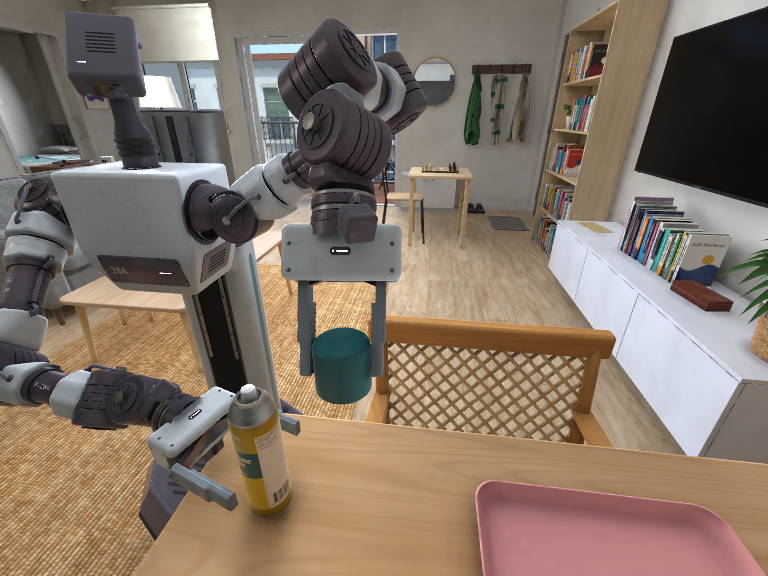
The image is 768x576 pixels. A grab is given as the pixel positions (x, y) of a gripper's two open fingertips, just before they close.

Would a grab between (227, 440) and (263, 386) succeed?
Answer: Yes

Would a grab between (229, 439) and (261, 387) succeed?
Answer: Yes

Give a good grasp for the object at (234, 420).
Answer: [[219, 412], [280, 416]]

